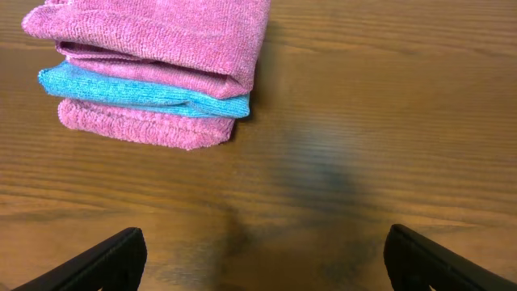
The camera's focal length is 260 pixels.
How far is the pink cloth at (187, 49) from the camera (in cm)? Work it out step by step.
True size ≈ 14.2 cm
Edge pixels: (57, 49), (259, 49)
Size in pixels = 259 − 57 = 202 px
Distance = focal length × true size ÷ size in pixels = 260 × 14.2 ÷ 202 = 18.3 cm
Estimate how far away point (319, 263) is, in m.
0.173
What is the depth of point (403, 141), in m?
0.220
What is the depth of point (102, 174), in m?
0.211
